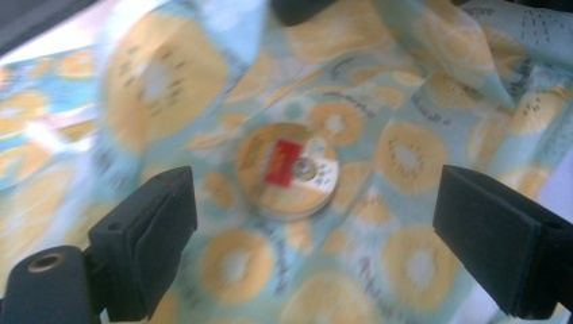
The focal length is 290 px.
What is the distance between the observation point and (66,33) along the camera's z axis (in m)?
0.297

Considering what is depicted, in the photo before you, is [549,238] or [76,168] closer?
[549,238]

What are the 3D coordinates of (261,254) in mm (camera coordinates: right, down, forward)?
(-16, 58, 185)

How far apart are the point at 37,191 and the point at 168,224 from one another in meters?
0.174

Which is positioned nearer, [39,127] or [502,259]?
[502,259]

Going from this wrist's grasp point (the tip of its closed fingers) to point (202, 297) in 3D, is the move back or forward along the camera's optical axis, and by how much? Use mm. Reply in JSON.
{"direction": "forward", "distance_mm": 55}

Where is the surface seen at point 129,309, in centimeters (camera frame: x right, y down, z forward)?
(-3.5, 3.3, 6.5)

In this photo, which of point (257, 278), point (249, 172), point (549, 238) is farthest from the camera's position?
point (249, 172)

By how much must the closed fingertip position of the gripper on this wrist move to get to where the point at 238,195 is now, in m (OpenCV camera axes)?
(-0.043, 0.015, 0.088)

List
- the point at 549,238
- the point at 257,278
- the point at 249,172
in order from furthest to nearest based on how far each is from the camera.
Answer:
the point at 249,172
the point at 257,278
the point at 549,238

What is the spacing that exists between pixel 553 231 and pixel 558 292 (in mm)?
15

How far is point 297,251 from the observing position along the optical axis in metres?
0.188

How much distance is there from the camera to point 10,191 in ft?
0.621

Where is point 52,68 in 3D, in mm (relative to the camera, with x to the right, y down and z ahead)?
(-202, -81, 250)

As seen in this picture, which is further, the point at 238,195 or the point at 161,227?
the point at 238,195

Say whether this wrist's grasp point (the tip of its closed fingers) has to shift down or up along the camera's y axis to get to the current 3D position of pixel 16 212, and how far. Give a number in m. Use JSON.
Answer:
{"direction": "down", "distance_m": 0.024}

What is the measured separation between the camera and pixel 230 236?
0.616 ft

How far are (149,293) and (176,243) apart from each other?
0.016 metres

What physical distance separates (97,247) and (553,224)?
97mm

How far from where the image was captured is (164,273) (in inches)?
2.95

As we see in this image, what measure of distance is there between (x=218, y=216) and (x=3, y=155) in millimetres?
157

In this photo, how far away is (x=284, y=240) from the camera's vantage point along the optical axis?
19.0 cm

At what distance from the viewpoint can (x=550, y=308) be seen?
0.066 m

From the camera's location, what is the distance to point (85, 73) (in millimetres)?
247

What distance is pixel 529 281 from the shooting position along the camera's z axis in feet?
0.214

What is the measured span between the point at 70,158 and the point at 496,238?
24.6 cm

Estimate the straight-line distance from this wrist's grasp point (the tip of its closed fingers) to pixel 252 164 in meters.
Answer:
0.104
